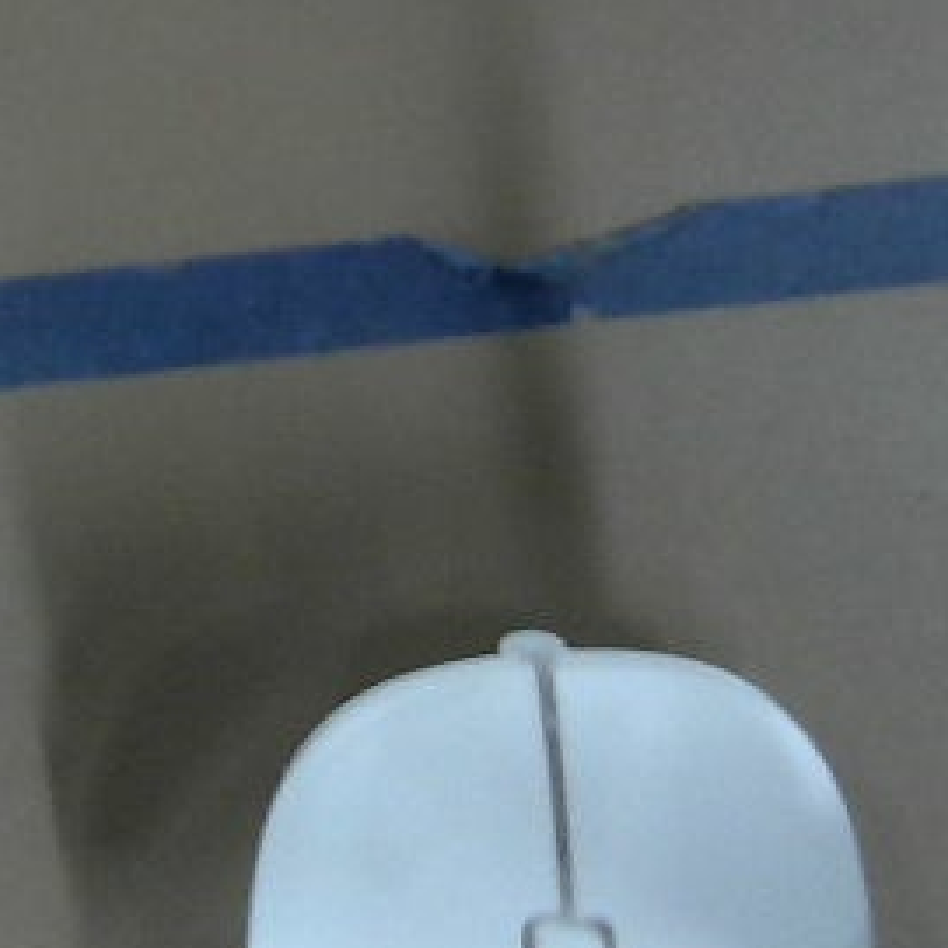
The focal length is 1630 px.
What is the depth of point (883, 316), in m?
0.153
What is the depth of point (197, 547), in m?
0.153
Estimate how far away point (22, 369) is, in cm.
14.8
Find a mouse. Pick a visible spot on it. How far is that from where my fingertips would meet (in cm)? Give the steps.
Where the fingertips would meet: at (459, 914), depth ≈ 16.0 cm
Mouse: at (561, 897), depth ≈ 14.2 cm
Forward = object depth − fingertip depth = 14.2 − 16.0 = -1.8 cm
Right of the fingertips ≈ 0.8 cm
Down from the fingertips ≈ -0.8 cm
Total distance = √(forward² + right² + down²) = √((-1.8)² + 0.8² + (-0.8)²) = 2.1 cm
